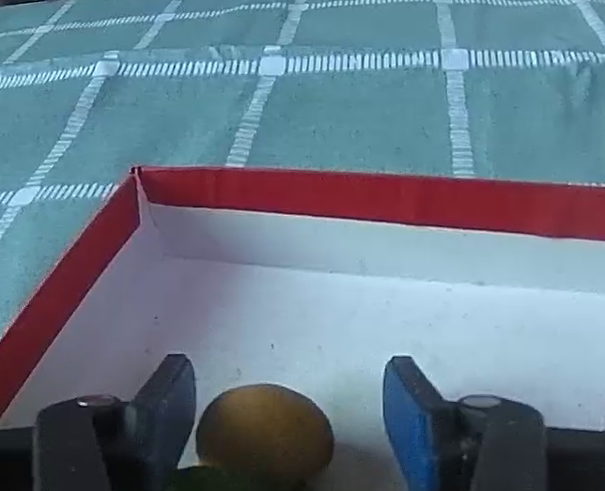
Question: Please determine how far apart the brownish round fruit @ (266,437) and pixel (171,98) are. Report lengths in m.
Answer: Roughly 0.231 m.

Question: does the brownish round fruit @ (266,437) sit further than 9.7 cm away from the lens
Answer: Yes.

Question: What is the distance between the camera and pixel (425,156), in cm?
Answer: Roughly 27.5 cm.

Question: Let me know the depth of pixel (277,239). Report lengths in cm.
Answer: Roughly 22.1 cm.

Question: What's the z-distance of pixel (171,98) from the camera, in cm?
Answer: Roughly 33.4 cm.

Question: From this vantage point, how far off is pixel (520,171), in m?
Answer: Roughly 0.261 m.

